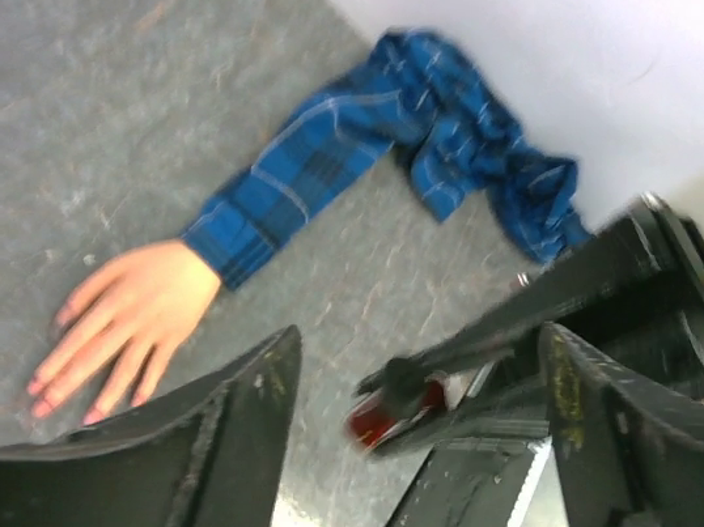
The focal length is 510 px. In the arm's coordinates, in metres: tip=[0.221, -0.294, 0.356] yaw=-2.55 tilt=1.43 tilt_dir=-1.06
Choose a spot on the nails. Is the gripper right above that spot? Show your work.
Nails: at (39, 386)
Spot straight below the gripper: (198, 482)
Offset right in the picture ≈ -0.124 m
Offset up in the picture ≈ 0.054 m
Picture right, in the arm's axes = (cos(yaw), sin(yaw)) = (cos(-2.55), sin(-2.55)) = (-0.830, -0.558)
Picture up, in the arm's axes = (-sin(yaw), cos(yaw)) = (0.558, -0.830)
Move = offset right × picture right + offset up × picture up = -0.124 × (-0.830, -0.558) + 0.054 × (0.558, -0.830) = (0.133, 0.024) m
Target = tip + move = (0.221, -0.294) + (0.133, 0.024) = (0.354, -0.270) m
Length of the move = √(0.133² + 0.024²) = 0.135 m
Lined up (within 0.02 m)? 0.135 ≥ 0.02, so no
